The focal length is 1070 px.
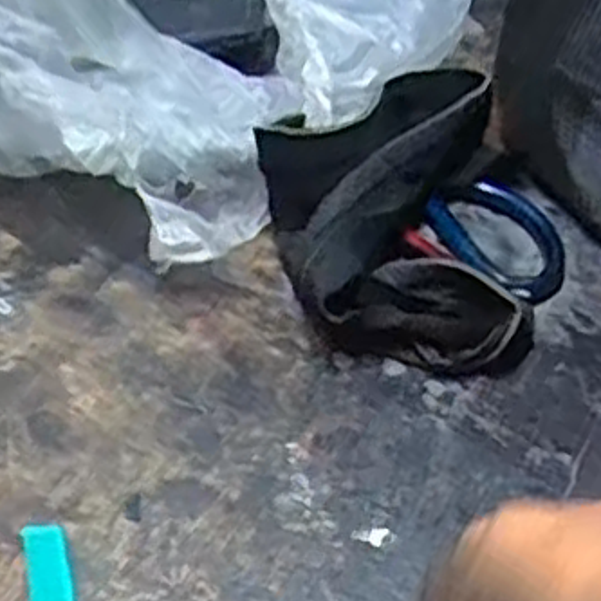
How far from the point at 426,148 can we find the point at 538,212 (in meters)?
0.063

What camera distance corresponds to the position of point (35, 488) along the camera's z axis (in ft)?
1.219

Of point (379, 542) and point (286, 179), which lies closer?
point (379, 542)

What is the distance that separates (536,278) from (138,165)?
174 mm

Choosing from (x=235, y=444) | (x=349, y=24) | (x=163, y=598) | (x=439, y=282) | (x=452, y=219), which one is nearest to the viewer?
(x=163, y=598)

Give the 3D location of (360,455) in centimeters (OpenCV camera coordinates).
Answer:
(2.2, 5.7, 39.0)

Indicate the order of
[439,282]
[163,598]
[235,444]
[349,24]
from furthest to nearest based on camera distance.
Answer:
[349,24] > [439,282] > [235,444] > [163,598]

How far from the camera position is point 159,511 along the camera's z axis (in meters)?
0.366

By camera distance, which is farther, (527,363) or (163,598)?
(527,363)

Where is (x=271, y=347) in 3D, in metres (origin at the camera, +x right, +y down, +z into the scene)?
(-0.011, 0.019, 0.428)

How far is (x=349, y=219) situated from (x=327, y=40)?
145mm

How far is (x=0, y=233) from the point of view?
0.468 m

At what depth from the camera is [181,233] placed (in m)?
0.431

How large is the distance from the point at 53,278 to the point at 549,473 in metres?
0.216

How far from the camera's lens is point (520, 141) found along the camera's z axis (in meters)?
0.518

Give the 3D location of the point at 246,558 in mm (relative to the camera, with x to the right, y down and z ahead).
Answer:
(-18, 86, 353)

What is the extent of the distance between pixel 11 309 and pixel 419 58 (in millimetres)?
251

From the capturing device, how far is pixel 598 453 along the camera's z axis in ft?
1.294

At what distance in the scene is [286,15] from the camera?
531 mm

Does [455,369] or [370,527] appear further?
[455,369]

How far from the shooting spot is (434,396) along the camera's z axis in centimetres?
41.3

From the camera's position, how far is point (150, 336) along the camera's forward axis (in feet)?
1.405

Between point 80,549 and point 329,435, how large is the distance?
0.322 feet
